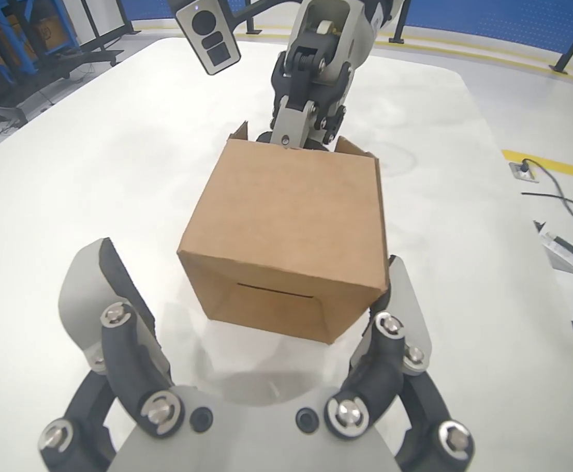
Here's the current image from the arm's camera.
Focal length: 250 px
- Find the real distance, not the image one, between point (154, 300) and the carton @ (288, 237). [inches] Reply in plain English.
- The distance of point (154, 300) from the carton @ (288, 237) is about 4.6 in.
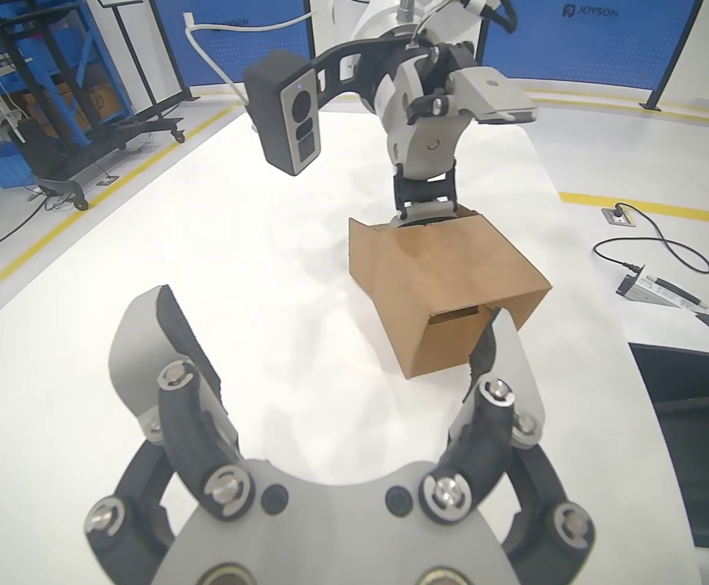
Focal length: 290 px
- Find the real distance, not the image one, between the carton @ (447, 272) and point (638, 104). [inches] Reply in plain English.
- The distance of the carton @ (447, 272) from point (638, 104) is about 139.1 in.
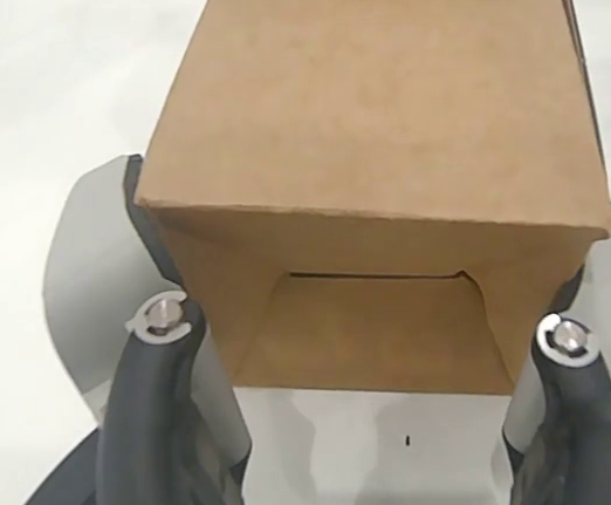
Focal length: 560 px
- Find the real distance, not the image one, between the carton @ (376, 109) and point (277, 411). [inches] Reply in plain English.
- The distance of the carton @ (376, 109) from point (277, 411) is about 3.6 in.
